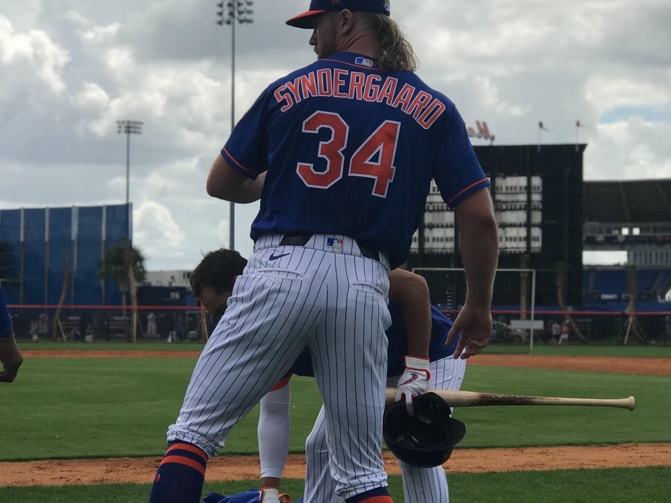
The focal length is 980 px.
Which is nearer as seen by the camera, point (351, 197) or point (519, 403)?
point (351, 197)

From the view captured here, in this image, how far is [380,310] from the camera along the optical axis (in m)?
2.80

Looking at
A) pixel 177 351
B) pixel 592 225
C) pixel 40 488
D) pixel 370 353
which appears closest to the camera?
pixel 370 353

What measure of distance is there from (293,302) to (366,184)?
0.40 meters

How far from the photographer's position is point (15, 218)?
5663 cm

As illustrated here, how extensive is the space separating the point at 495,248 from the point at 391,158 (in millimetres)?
433

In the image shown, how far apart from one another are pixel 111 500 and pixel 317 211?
3653 mm

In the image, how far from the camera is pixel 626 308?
57713 millimetres

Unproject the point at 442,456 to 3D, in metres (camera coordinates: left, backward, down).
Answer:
(-0.39, -3.50, 0.74)

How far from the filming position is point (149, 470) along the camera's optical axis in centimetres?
717

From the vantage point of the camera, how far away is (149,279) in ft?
204

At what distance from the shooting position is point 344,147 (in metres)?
2.78

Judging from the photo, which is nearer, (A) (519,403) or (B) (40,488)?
(A) (519,403)

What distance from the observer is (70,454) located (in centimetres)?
798

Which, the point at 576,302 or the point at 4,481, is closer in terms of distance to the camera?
the point at 4,481

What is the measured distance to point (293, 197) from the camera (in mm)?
2810

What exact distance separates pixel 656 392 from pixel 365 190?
1435 cm

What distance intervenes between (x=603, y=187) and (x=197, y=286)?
75216 mm

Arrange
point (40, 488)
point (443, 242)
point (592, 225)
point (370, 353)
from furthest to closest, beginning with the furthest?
1. point (592, 225)
2. point (443, 242)
3. point (40, 488)
4. point (370, 353)

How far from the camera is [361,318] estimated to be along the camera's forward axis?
274cm

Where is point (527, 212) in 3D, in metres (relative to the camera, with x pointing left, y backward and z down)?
(-8.51, -44.23, -1.73)

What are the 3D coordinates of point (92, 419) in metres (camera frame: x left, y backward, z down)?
(2.74, -10.81, 1.89)

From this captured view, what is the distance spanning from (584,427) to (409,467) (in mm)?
7339
